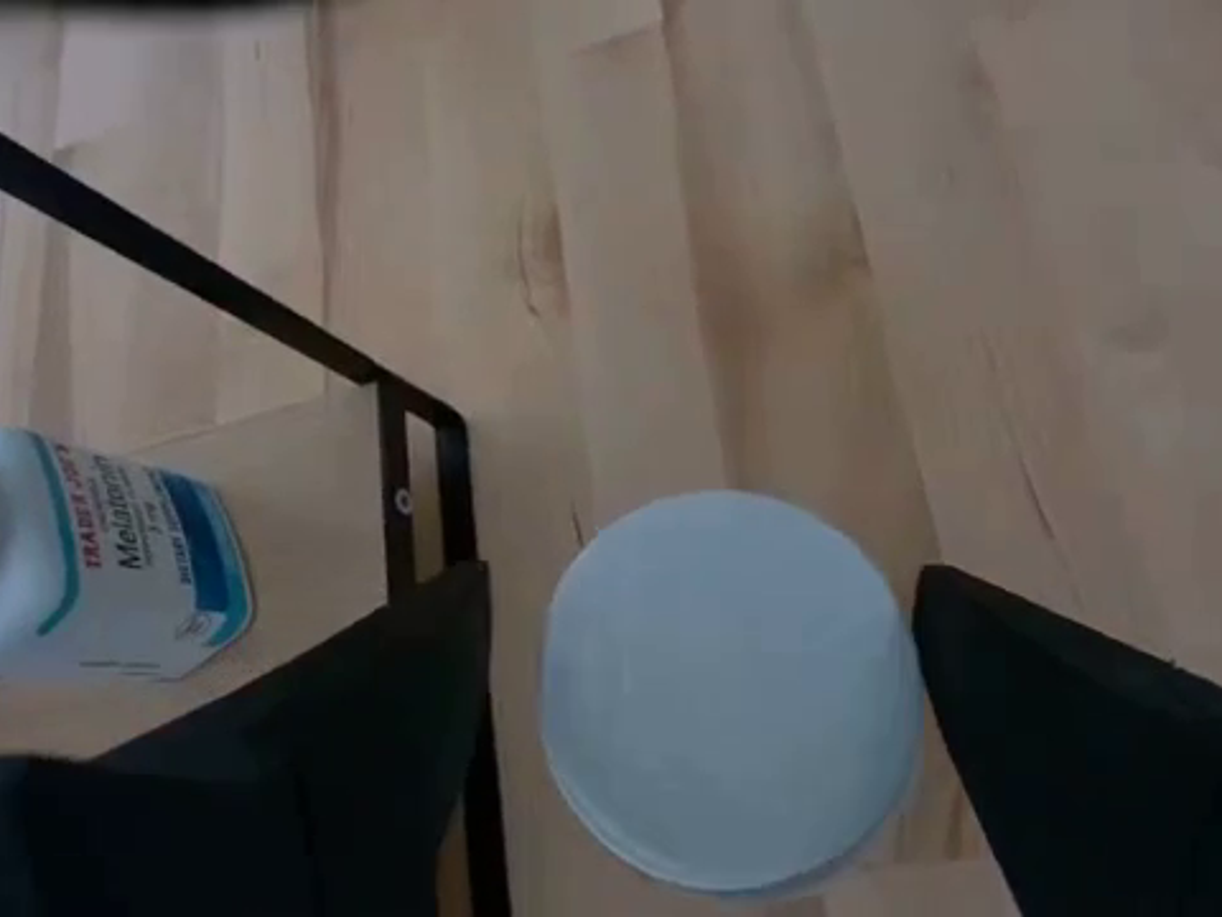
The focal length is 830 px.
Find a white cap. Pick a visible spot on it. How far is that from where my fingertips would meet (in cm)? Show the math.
Where the fingertips would meet: pixel (721, 610), depth ≈ 11.0 cm
White cap: pixel (714, 689), depth ≈ 10.3 cm
Forward = object depth - fingertip depth = 10.3 - 11.0 = -0.7 cm
Right of the fingertips ≈ -0.1 cm
Down from the fingertips ≈ 0.9 cm
Straight-line distance = √(forward² + right² + down²) = √((-0.7)² + (-0.1)² + 0.9²) = 1.1 cm
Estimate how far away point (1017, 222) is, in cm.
22.9
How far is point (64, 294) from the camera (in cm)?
34.0
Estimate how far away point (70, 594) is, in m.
0.165
